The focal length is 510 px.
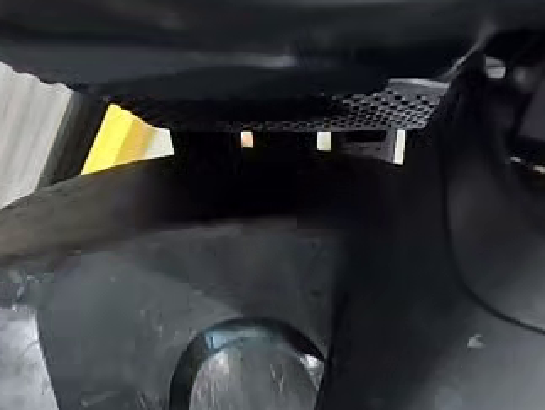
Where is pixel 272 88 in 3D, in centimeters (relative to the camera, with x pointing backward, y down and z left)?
(-7.3, -1.6, 0.0)

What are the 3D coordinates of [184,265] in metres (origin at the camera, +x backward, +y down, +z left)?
(-0.128, 0.015, 0.021)

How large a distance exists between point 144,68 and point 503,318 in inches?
2.23

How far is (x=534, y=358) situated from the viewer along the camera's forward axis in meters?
0.065

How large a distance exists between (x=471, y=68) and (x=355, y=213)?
0.128 ft

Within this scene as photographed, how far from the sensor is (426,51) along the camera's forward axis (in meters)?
0.062

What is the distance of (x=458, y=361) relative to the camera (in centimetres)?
7.2

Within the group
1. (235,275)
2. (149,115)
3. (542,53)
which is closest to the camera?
(542,53)

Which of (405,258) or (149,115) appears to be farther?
(149,115)

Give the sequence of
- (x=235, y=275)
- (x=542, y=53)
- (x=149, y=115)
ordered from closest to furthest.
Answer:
(x=542, y=53)
(x=149, y=115)
(x=235, y=275)

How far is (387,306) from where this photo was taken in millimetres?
81

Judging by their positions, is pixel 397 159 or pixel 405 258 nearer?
pixel 405 258

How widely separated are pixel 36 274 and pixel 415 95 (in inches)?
4.02

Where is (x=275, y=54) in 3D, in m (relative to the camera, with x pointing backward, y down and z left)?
(-0.063, -0.018, -0.001)

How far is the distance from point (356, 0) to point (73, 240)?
8.1 cm

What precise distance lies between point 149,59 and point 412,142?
0.043 m

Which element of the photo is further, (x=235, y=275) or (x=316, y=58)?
(x=235, y=275)

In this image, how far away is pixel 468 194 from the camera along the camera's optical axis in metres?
0.065

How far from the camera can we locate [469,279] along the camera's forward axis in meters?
0.066

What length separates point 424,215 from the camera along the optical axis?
7.2 cm

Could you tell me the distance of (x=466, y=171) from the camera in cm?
6.5

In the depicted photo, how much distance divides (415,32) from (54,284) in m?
0.116

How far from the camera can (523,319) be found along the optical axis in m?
0.062
